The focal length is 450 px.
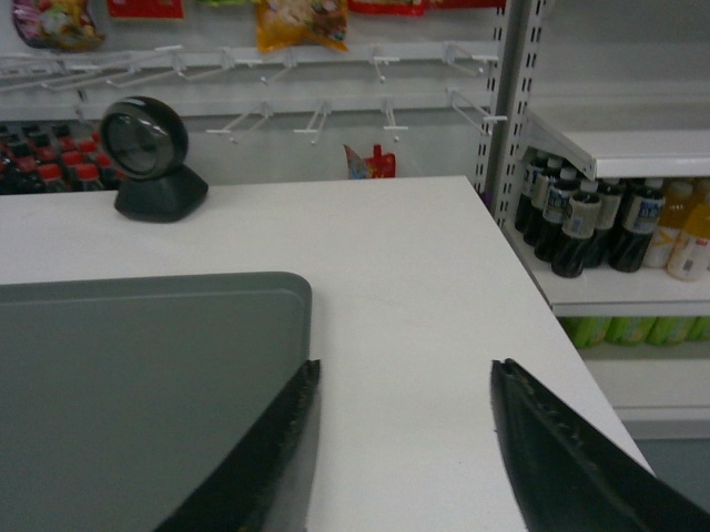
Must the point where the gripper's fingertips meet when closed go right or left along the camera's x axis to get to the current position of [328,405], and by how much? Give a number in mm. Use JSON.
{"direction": "left", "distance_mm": 34}

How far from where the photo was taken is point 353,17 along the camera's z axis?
92.9cm

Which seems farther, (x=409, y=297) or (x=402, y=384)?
(x=409, y=297)

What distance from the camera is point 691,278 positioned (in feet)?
3.170

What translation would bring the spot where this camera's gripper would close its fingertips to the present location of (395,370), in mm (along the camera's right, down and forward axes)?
(16, 53, 251)

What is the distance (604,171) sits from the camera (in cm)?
74.9

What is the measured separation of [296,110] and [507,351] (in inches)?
33.28

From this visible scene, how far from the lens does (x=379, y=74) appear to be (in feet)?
3.260

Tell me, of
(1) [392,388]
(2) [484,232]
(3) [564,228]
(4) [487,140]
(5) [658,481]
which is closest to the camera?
(5) [658,481]

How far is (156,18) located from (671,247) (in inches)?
46.71

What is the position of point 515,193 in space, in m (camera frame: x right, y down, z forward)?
(0.397, -0.214, 1.162)

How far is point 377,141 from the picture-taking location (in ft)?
3.546

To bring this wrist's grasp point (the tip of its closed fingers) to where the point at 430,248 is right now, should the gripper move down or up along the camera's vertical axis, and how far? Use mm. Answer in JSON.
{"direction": "up", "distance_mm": 52}

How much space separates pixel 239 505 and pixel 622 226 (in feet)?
3.563

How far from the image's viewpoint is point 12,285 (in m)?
0.416

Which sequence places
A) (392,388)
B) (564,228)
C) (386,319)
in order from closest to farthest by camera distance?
(392,388) → (386,319) → (564,228)

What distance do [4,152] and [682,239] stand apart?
4.713 ft

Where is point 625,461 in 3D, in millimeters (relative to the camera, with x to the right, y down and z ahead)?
(41, 30, 70)

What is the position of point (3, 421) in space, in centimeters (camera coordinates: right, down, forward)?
(-25.6, 10.5, 31.4)

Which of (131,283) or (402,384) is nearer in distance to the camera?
(402,384)

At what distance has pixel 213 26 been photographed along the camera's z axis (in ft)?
3.045

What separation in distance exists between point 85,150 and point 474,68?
863 millimetres

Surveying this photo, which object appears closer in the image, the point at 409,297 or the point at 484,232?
the point at 409,297

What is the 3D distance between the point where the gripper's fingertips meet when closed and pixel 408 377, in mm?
253

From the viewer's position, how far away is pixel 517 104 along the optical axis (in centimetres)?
104.8

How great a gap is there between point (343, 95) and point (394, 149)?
17.4 cm

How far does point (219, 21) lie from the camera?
3.035 ft
